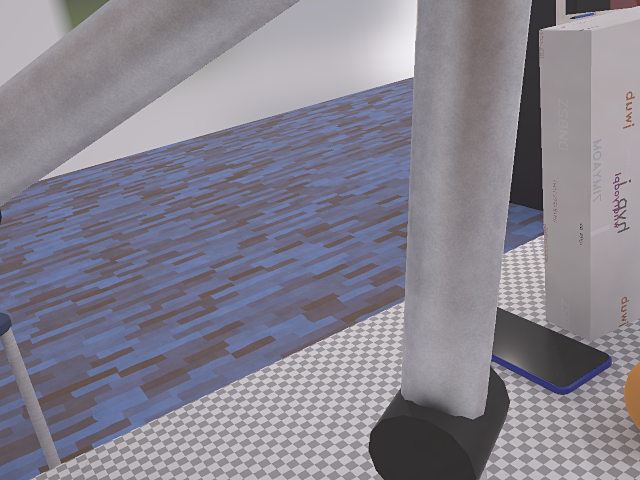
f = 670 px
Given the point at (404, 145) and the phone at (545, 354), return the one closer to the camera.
It looks like the phone at (545, 354) is nearer.

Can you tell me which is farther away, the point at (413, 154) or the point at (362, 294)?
It would be the point at (362, 294).

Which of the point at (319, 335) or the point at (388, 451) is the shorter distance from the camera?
Should be the point at (388, 451).

